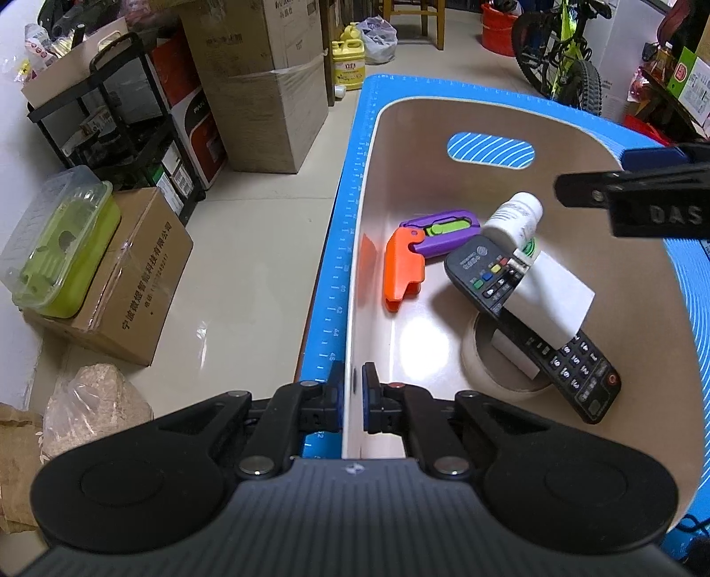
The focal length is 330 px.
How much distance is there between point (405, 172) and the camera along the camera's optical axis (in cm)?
26.9

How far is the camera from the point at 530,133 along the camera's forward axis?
228mm

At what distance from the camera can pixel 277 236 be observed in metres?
0.880

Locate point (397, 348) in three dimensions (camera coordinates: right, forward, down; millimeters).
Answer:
(31, 245, 44)

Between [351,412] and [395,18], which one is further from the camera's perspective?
[395,18]

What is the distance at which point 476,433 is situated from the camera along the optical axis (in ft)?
0.233

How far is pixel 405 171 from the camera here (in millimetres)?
268

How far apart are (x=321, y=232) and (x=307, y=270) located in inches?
4.80

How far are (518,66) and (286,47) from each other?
5.224 ft

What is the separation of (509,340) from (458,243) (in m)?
0.098

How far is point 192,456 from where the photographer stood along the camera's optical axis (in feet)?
0.186

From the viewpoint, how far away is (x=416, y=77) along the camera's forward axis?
0.462 meters

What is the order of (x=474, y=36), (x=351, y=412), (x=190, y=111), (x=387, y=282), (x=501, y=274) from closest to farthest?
(x=351, y=412), (x=501, y=274), (x=387, y=282), (x=190, y=111), (x=474, y=36)

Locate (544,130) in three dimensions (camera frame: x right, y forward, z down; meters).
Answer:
(0.158, 0.223, -0.134)

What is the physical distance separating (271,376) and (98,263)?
0.478 metres

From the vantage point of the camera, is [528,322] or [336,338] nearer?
[528,322]

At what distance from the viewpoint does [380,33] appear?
131.3cm

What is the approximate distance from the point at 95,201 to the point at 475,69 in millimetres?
1808

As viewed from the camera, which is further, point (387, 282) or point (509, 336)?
point (387, 282)

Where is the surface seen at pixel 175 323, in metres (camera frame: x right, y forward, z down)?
(-0.461, 0.756, 0.085)

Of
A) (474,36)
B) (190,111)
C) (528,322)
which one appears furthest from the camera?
(474,36)

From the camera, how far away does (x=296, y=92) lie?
0.818 metres

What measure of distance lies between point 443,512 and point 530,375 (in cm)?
19.9
